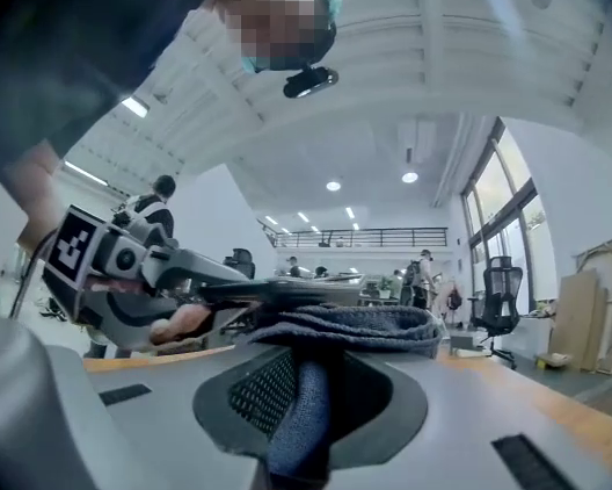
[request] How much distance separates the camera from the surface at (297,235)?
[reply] It's about 753.0 centimeters away.
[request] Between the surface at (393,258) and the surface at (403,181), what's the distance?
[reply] ~285.0 centimeters
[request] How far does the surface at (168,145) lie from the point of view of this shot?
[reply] It's about 233.0 centimeters away.
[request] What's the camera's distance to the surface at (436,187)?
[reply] I'd estimate 538.6 centimeters.
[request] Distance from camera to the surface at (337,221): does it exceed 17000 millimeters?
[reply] No
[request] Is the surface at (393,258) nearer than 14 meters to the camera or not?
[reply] Yes
